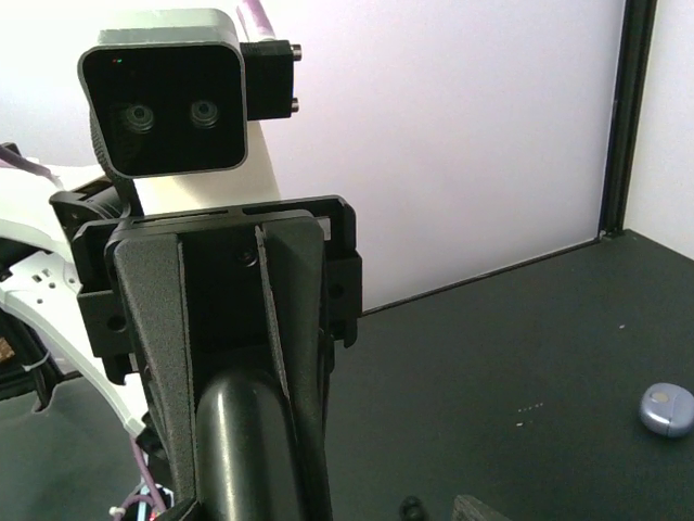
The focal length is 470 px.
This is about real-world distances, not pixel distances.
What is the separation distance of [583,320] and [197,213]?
64.3 centimetres

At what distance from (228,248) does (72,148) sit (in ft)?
1.83

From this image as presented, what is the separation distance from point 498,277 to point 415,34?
396mm

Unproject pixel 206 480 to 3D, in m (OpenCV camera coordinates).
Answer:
(-0.031, 0.049, 0.102)

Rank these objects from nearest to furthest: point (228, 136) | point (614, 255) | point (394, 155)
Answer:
point (228, 136) < point (394, 155) < point (614, 255)

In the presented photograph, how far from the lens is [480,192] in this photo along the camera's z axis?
0.79 metres

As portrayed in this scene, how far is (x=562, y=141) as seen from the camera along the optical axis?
2.612 ft

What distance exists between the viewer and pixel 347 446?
0.54 meters

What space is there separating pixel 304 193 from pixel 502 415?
15.64 inches

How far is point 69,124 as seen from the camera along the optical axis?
572mm

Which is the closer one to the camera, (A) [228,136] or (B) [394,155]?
(A) [228,136]

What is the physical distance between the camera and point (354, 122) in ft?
2.22

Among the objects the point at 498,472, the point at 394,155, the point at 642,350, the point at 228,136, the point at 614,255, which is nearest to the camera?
the point at 228,136

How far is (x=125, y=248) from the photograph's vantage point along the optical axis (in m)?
0.13

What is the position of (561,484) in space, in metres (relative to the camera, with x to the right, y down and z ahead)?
(0.210, 0.220, 0.471)

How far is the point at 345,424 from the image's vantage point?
571mm

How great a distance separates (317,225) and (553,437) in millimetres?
478

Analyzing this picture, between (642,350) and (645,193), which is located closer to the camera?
(642,350)

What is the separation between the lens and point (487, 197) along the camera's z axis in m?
0.80

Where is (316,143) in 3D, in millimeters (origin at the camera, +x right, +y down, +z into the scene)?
(-45, -167, 672)

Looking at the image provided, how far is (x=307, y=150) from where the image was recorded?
0.67 metres

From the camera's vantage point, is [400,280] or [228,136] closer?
[228,136]

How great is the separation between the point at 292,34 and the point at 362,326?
424 mm
